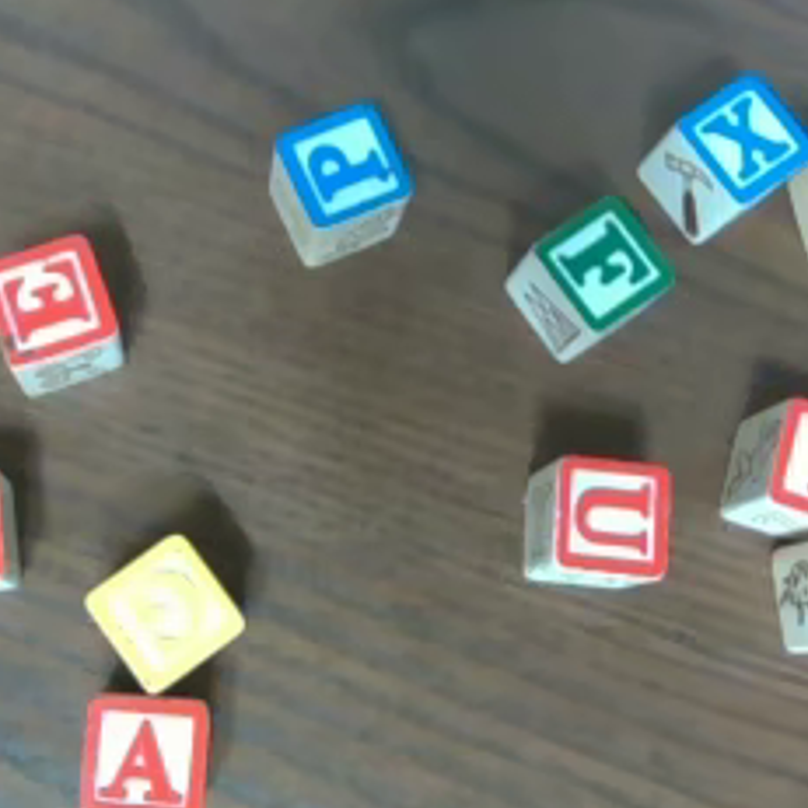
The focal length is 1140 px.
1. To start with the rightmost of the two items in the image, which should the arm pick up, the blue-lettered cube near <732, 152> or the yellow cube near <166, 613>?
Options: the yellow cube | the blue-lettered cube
the blue-lettered cube
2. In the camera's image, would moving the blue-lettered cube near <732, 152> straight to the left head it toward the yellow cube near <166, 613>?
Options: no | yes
yes
